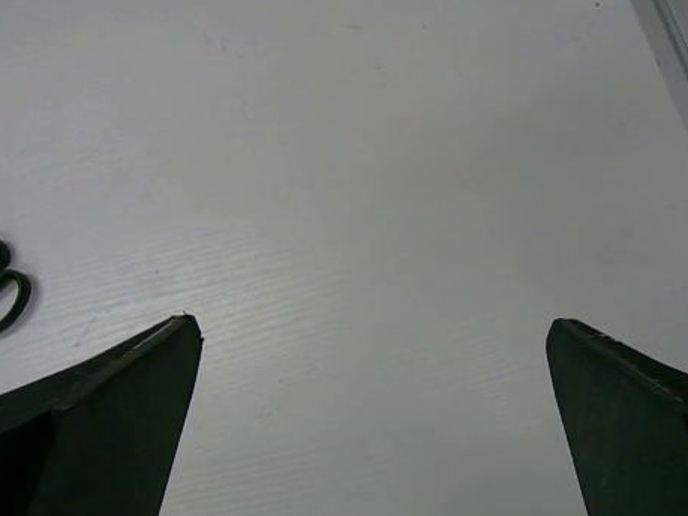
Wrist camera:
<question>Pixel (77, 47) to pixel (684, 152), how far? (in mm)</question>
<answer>They're about 405 millimetres apart.</answer>
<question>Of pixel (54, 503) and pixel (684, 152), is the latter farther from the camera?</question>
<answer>yes</answer>
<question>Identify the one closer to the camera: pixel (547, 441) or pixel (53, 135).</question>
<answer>Pretty sure it's pixel (547, 441).</answer>
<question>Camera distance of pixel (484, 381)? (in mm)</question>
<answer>Looks like 320 millimetres.</answer>
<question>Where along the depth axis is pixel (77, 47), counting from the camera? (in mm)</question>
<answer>Close to 417 millimetres.</answer>
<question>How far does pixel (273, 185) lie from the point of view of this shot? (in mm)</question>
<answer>It's about 368 millimetres away.</answer>
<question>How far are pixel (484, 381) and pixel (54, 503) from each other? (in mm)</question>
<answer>Estimated: 264 millimetres.</answer>
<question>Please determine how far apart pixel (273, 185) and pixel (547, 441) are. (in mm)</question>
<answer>I get 216 millimetres.</answer>
